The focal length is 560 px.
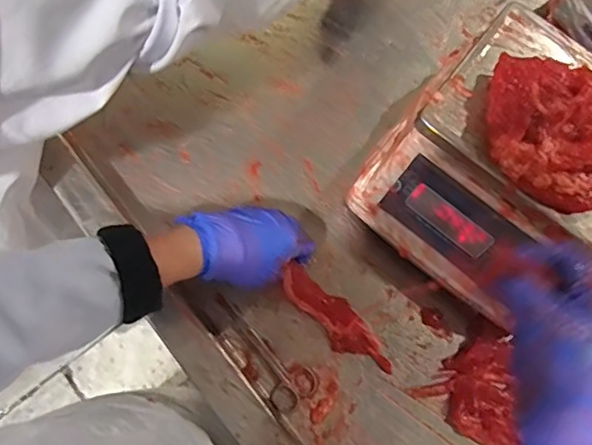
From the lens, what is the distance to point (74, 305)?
39.7 cm

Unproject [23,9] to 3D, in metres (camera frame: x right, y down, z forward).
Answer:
(-0.161, -0.126, 0.323)

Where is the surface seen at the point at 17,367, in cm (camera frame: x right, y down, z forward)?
(-18.9, 9.8, 38.7)

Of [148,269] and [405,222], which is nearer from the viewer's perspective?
[148,269]

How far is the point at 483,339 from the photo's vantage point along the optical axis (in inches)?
22.72

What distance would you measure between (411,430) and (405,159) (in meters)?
0.268

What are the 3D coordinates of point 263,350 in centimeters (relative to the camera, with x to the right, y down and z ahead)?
(-3.2, 12.7, 56.7)

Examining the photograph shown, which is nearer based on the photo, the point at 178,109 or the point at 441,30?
the point at 178,109

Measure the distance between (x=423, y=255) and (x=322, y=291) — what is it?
0.107 meters

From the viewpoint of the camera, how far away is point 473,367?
0.572 m

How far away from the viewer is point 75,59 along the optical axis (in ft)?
1.182

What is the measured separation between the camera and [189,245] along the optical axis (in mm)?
461

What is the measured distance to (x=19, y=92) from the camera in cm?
36.8

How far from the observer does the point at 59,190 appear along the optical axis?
548mm

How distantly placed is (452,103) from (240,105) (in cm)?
24.9

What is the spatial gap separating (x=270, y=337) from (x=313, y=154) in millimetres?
204

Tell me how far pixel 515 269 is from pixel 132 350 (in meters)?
1.136

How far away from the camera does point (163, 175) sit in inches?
23.53

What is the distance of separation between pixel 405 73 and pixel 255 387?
15.64 inches

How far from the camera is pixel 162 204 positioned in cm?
59.3

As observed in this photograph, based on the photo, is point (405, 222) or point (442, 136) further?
point (405, 222)

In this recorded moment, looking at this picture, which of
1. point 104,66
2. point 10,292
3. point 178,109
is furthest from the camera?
point 178,109

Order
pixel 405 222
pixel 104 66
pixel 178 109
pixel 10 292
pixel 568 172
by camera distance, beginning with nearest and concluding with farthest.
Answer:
pixel 10 292 < pixel 104 66 < pixel 568 172 < pixel 405 222 < pixel 178 109
